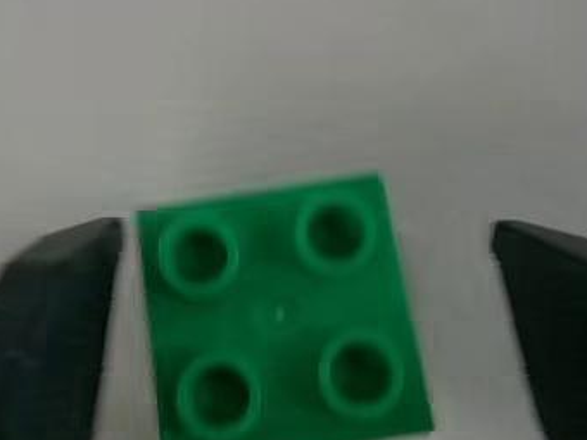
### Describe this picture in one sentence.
A green toy block with four hollow round studs sits on a plain light grey surface between two dark gripper fingers.

### Tell me the distance from the camera to the point at (334, 289). Report lengths in cm.
8.9

### So how far away from us is the green cube located at (284, 321) in this picture? Report lengths in cm.
8.8

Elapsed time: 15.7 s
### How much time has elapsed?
The elapsed time is 15.7 seconds.

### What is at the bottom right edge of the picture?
a dark gripper finger

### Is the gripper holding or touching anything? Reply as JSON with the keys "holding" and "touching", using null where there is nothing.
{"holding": null, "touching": null}

